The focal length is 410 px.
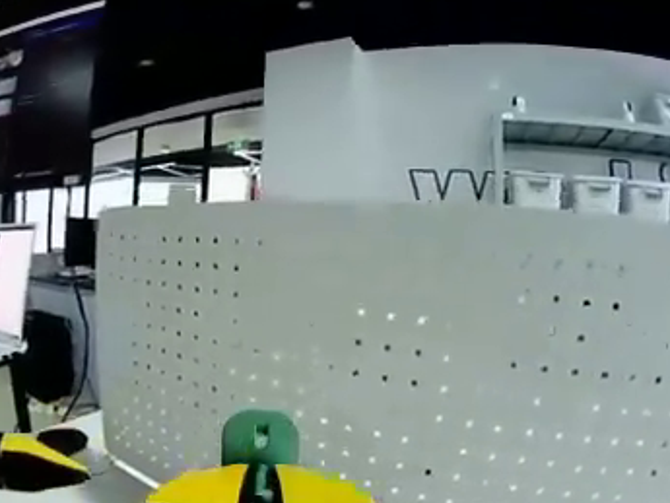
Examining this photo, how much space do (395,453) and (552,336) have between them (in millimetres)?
160

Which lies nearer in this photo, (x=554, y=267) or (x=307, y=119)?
(x=554, y=267)

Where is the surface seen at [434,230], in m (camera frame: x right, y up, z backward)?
(0.076, 0.016, -0.309)

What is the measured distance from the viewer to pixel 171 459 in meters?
0.426

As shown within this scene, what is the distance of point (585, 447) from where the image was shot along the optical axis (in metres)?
0.255

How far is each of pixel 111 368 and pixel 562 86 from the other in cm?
297.7

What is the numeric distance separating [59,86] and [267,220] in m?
0.515

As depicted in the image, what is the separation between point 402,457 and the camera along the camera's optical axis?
316 mm

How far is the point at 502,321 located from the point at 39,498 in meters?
0.546

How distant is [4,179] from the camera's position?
0.547 meters

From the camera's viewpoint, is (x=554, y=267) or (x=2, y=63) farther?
(x=2, y=63)

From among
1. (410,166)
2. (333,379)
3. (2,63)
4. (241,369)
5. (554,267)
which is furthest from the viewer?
(410,166)

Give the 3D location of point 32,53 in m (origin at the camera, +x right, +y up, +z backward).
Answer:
(-0.536, 0.387, -0.544)

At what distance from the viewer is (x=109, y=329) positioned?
1.544 feet

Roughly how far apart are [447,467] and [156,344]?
1.108ft

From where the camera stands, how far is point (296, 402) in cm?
35.8

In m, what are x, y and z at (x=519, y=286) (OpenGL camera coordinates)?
(0.138, -0.024, -0.284)

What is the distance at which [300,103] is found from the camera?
9.466 feet

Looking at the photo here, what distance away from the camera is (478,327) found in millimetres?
295

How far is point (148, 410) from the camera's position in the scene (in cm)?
44.2

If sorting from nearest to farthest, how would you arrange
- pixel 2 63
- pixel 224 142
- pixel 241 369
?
pixel 241 369, pixel 2 63, pixel 224 142

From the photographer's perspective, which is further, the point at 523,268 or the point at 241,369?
the point at 241,369

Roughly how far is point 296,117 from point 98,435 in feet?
8.788
